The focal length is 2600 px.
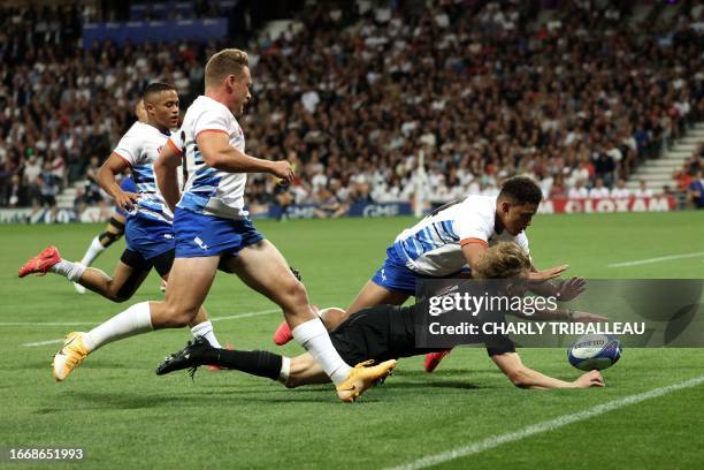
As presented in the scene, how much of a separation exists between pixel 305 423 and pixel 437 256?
3521mm

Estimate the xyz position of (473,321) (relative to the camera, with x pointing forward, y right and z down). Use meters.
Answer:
(16.70, 0.78, 0.56)

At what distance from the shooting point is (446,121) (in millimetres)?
78500

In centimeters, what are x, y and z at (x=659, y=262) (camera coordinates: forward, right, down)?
(3756, 444, 39)

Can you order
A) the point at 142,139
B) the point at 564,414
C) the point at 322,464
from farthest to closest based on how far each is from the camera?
the point at 142,139 > the point at 564,414 > the point at 322,464

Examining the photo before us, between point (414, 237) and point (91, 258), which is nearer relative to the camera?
point (414, 237)

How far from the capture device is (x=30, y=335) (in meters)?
24.2

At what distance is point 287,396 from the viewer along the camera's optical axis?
16687mm

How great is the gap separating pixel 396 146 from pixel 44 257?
184 ft

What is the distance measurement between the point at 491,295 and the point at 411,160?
60.2 m

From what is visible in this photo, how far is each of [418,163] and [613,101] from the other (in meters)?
6.04

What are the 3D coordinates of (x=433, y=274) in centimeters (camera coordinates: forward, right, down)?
(1811, 56, 28)

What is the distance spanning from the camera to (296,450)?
12859 mm

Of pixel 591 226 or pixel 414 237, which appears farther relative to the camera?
pixel 591 226

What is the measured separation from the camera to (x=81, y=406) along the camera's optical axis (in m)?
16.0

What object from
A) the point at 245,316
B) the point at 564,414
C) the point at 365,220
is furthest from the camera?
the point at 365,220

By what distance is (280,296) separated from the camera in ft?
52.5

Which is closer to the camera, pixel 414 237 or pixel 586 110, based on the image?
pixel 414 237

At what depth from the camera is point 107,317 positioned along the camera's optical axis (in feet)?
90.6

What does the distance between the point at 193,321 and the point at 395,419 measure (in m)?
4.51

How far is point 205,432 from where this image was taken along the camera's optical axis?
550 inches

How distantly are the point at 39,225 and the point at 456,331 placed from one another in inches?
2300

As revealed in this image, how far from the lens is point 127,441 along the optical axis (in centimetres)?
1351
